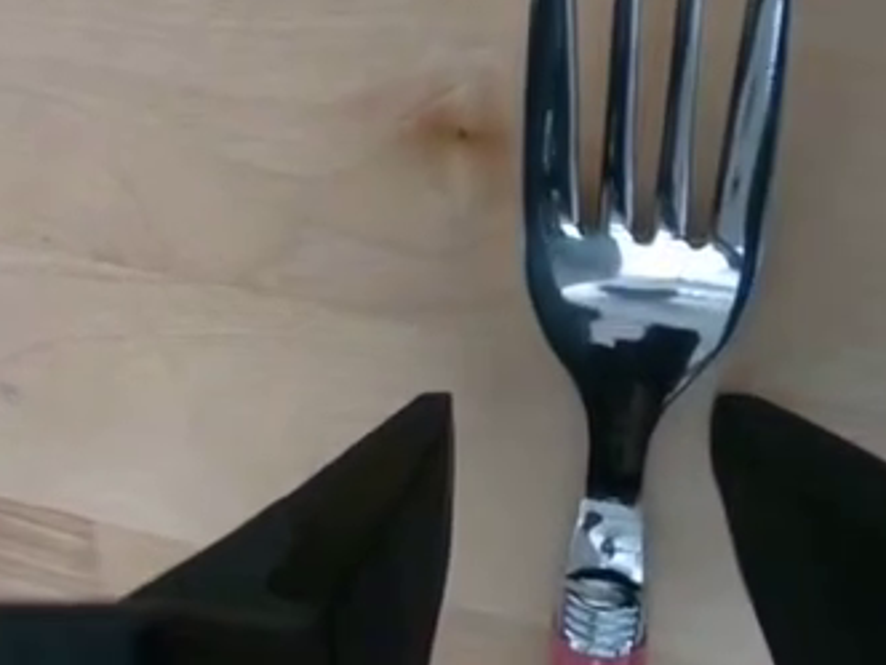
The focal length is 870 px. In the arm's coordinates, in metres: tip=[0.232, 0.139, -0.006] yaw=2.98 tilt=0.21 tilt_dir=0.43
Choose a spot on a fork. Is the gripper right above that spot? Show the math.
Fork: pixel (639, 276)
Going straight down, the gripper lands at: (585, 424)
Gap right in the picture ≈ 0.005 m
Gap up in the picture ≈ 0.024 m
Picture right, in the arm's axes = (cos(yaw), sin(yaw)) = (cos(2.98), sin(2.98)) = (-0.987, 0.161)
Picture up, in the arm's axes = (-sin(yaw), cos(yaw)) = (-0.161, -0.987)
Move = gap right * picture right + gap up * picture up = 0.005 * (-0.987, 0.161) + 0.024 * (-0.161, -0.987) = (-0.009, -0.023) m
New position = tip + move = (0.232, 0.139) + (-0.009, -0.023) = (0.223, 0.116) m
Distance to move = sqrt((-0.009)^2 + (-0.023)^2) = 0.025 m
Lined up (within 0.02 m)? 0.025 >= 0.02, so no
